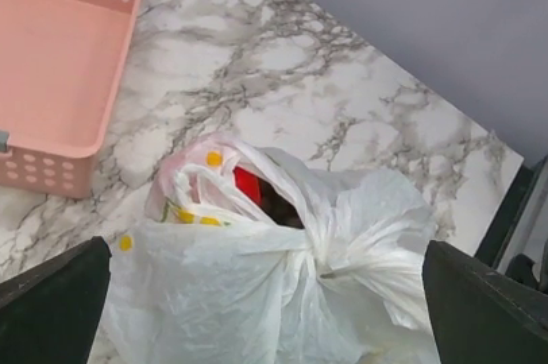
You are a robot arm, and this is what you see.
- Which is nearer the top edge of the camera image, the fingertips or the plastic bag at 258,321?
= the fingertips
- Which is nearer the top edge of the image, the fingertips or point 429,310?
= the fingertips
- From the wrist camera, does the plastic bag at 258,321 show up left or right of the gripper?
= left
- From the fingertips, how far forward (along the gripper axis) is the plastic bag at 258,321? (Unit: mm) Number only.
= 64
